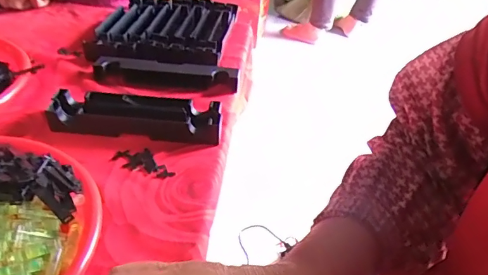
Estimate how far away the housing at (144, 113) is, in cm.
50.5
